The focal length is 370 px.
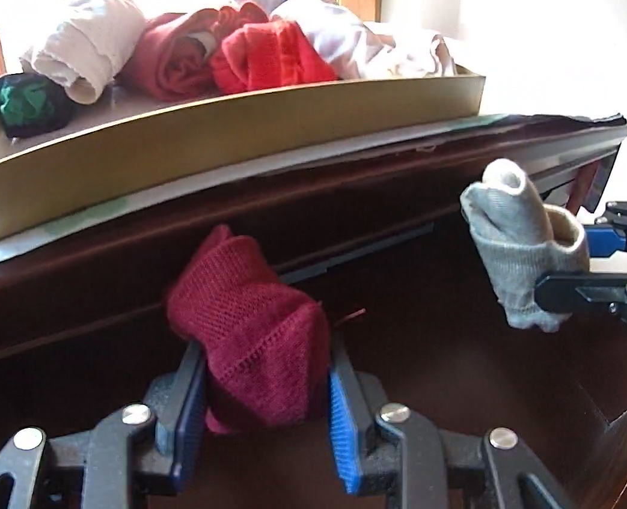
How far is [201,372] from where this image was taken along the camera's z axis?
0.092m

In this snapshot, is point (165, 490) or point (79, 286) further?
point (79, 286)

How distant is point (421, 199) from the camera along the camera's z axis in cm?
20.1

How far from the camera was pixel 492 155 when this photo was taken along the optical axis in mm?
208

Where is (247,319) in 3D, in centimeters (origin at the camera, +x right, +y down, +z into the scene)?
(-1.7, 1.7, 9.6)

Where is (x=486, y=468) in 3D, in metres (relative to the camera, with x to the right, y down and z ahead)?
(0.040, 0.047, 0.065)

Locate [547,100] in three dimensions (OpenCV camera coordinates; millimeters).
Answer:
(261, -163, 316)

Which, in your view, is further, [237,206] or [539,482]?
[237,206]

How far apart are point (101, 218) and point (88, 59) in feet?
0.410

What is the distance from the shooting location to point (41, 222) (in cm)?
11.1

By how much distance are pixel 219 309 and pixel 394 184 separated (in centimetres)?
11.2

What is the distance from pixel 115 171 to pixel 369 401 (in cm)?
11.5

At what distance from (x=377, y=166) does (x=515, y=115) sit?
0.155m

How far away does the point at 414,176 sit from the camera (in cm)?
17.8

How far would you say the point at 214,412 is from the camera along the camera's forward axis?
98 millimetres

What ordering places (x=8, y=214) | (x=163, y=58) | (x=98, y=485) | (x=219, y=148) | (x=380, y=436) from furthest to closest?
1. (x=163, y=58)
2. (x=219, y=148)
3. (x=8, y=214)
4. (x=380, y=436)
5. (x=98, y=485)

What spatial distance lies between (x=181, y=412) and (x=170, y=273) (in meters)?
0.075

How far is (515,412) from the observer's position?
218 millimetres

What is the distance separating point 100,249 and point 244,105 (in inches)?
3.05

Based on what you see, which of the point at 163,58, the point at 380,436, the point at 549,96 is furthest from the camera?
the point at 549,96

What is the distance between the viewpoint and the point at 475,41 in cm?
81.5

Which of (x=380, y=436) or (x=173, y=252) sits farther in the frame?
(x=173, y=252)

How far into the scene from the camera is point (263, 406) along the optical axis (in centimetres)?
9.1
